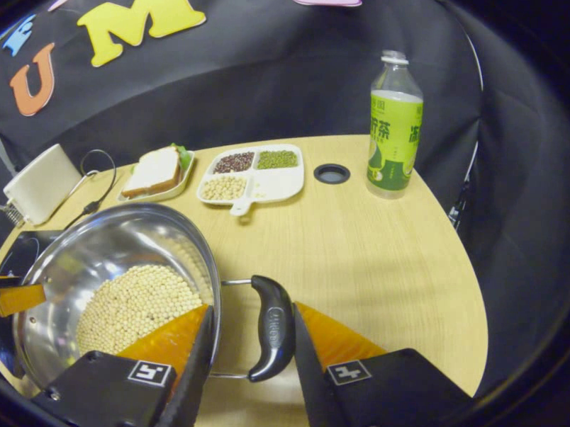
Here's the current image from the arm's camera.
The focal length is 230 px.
[request] Is the point at <356, 273> located more distant from the camera compared to the point at <69, 178>? Yes or no?
[reply] No
[request] What is the depth value of the point at <291, 114>? (in metres)
[reply] 0.528 m
[request] Depth to the point at <193, 145>, please. (in metres)
[reply] 0.571 m
[request] I need to know which is nearer the camera, the point at <366, 151> or the point at <270, 187>.
[reply] The point at <270, 187>
[request] I'm wondering how far the point at <193, 145> is from the point at <366, 151>. (in metres)
[reply] 0.454 m
[request] From this vantage point, how far off is the point at <418, 239>? (in metres)
[reply] 0.214 m
